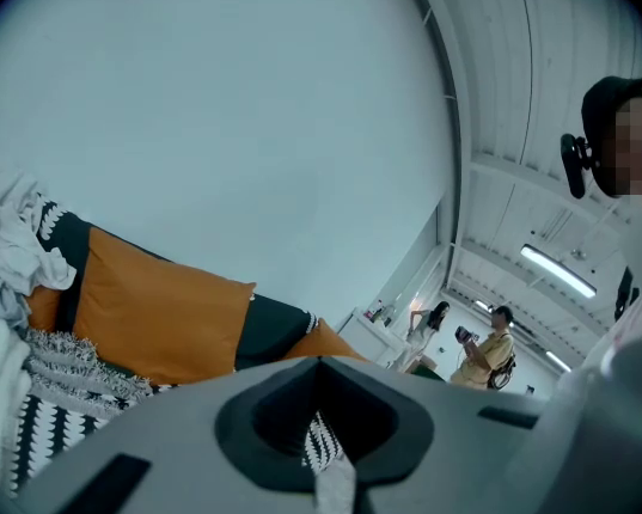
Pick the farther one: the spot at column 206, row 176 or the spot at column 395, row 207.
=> the spot at column 395, row 207
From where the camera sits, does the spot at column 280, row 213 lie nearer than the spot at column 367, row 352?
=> yes
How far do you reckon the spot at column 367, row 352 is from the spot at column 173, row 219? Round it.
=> 52 inches
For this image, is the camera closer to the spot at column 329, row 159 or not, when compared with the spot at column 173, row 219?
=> no
